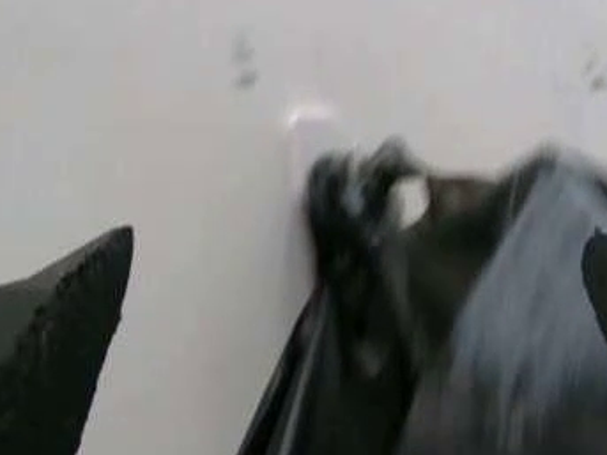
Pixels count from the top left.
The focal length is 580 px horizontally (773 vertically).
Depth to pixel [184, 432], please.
Approximately 34.2cm
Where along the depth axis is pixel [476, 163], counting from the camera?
Approximately 57.4cm
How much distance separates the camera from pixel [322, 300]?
Approximately 40.4cm
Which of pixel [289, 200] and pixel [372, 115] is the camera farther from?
Pixel [372, 115]
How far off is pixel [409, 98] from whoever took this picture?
Approximately 52.1cm
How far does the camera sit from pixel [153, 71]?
Approximately 36.2cm
